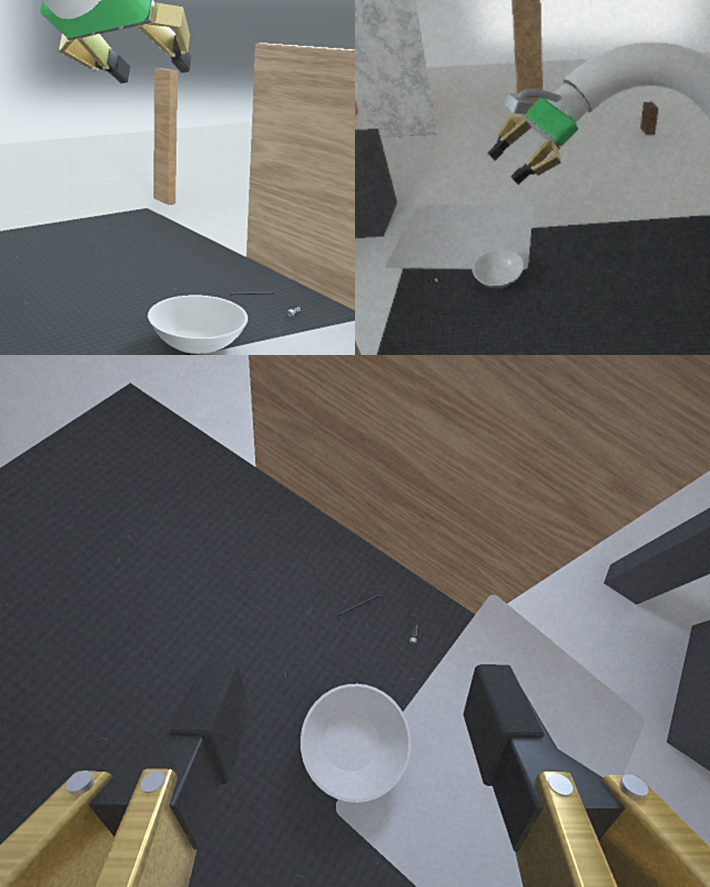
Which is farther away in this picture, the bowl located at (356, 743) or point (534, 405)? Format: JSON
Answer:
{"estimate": "point (534, 405)"}
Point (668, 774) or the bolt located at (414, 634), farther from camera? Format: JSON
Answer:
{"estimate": "point (668, 774)"}
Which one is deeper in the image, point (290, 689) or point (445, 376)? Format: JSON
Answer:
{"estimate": "point (445, 376)"}
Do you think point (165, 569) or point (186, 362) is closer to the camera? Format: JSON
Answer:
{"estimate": "point (165, 569)"}
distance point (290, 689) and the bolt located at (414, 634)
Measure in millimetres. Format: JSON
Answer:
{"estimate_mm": 172}
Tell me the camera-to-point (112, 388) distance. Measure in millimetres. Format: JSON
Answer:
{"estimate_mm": 1272}
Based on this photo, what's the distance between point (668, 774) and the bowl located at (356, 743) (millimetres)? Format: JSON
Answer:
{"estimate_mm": 1332}
